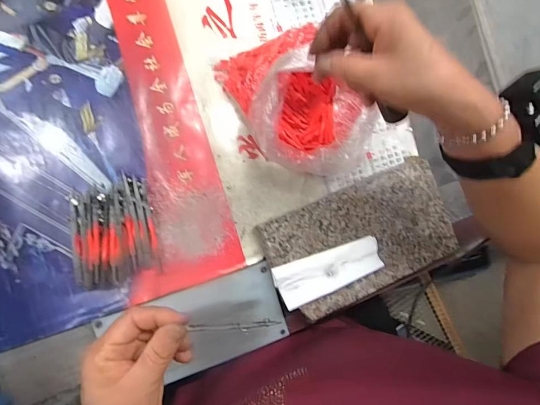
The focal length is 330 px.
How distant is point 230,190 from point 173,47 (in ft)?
0.601

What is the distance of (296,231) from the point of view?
0.391 meters

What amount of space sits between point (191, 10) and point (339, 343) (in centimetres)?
42.2

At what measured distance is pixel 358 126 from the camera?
1.255 feet

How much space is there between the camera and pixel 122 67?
0.385 metres

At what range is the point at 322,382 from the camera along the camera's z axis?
289 mm

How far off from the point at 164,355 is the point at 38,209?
0.230m

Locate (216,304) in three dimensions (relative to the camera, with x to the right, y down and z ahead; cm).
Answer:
(-6.3, 12.1, 39.2)

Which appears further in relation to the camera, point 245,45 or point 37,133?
point 245,45

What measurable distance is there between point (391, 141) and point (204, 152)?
0.835 feet

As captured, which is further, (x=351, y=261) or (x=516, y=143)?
(x=351, y=261)

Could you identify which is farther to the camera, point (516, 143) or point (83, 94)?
point (83, 94)

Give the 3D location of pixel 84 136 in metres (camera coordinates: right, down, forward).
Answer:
(-0.207, -0.074, 0.374)

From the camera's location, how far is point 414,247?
0.416m

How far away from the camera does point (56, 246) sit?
1.192 feet

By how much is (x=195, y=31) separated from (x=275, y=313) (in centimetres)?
35.7

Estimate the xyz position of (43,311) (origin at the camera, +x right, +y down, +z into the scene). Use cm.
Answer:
(-24.1, 11.7, 36.0)

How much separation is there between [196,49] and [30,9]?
0.177 metres

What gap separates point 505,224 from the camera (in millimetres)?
302

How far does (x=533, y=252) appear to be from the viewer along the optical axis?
0.951 feet

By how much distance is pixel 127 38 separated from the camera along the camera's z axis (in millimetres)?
386
